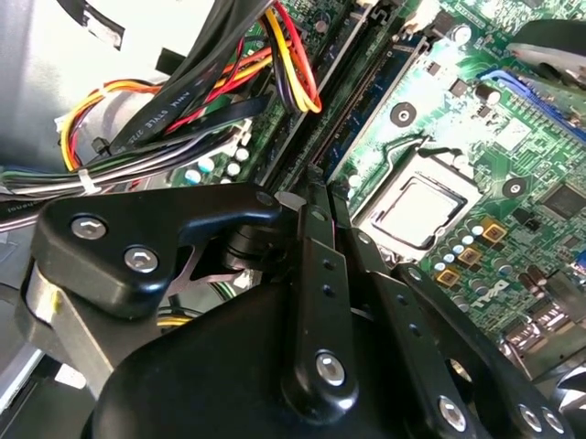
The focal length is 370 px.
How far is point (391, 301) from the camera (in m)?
0.091
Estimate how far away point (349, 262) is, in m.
0.115
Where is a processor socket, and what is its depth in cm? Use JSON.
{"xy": [424, 197], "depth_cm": 18.5}
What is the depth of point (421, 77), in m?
0.158
